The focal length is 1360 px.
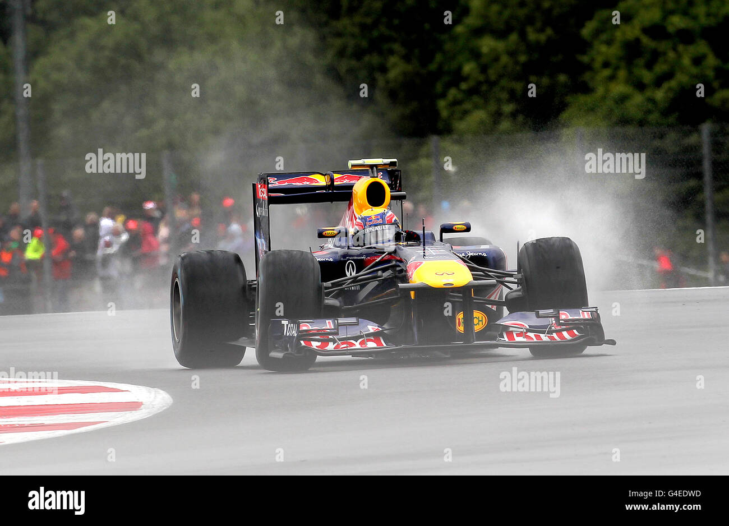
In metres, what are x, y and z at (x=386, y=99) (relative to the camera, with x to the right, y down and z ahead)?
(0.61, -4.52, 37.59)

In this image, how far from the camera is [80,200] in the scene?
22.6 metres

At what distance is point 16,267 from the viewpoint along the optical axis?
2133 cm

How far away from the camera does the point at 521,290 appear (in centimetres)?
1178

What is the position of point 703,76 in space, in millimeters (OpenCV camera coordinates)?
(7578, -4168, 30391)

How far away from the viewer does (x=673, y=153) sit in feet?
71.3

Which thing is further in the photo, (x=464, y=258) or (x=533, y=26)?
(x=533, y=26)

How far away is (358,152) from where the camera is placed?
75.8 ft

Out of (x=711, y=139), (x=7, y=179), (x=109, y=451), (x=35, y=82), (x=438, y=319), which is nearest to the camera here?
(x=109, y=451)

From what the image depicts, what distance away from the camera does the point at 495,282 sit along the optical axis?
11.3m

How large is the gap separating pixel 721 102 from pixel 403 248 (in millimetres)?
20363

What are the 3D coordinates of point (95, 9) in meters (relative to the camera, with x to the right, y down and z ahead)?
(-8.86, -8.34, 44.78)

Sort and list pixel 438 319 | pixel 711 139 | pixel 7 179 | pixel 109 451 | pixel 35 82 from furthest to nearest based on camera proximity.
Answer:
1. pixel 35 82
2. pixel 7 179
3. pixel 711 139
4. pixel 438 319
5. pixel 109 451

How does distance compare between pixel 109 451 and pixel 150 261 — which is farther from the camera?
pixel 150 261

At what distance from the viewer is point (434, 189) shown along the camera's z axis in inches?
840

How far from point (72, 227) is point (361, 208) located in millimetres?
10125

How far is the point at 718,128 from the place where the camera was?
69.2 feet

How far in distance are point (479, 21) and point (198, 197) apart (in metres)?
16.2

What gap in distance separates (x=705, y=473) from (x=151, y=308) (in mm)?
14699

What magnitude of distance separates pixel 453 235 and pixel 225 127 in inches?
786

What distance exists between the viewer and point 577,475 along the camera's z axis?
6656mm

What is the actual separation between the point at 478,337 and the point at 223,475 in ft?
17.0

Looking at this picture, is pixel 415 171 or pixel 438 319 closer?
pixel 438 319
